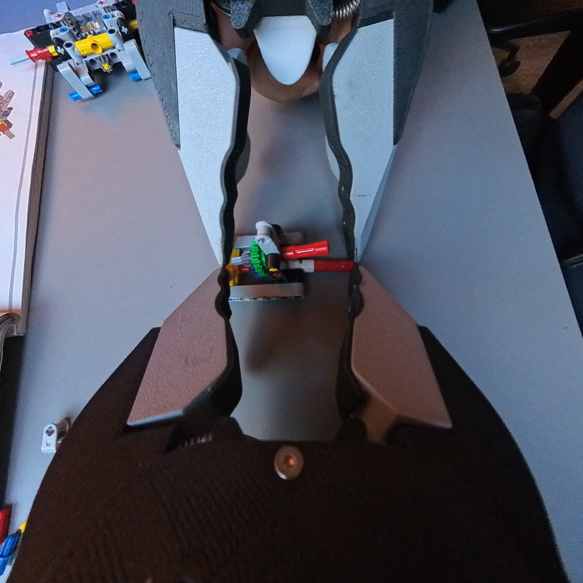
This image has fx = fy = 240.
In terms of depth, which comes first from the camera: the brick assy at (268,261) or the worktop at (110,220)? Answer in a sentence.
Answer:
Comparing the brick assy at (268,261) with the worktop at (110,220), the nearer to the camera is the brick assy.
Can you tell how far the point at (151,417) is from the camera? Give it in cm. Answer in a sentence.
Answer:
The range from the camera to the point at (151,417) is 6.2 cm.
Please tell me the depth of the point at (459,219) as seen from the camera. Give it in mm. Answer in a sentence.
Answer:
The range from the camera to the point at (459,219) is 156 mm.
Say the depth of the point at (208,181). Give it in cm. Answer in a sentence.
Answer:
The point at (208,181) sits 11.7 cm from the camera.
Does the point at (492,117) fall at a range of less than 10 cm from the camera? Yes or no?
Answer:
No.
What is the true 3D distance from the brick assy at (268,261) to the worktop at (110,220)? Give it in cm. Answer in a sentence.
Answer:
In the real scene, the brick assy at (268,261) and the worktop at (110,220) are separated by 12.7 cm, point to point.
